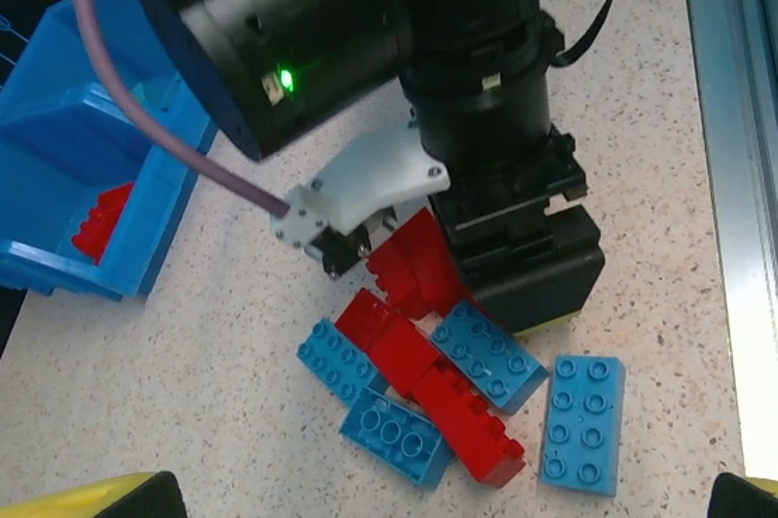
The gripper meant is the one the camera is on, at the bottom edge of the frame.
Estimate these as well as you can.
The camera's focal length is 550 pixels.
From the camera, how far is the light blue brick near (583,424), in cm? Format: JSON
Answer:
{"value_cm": 25.9}
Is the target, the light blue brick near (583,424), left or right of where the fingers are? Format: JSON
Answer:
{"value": "right"}
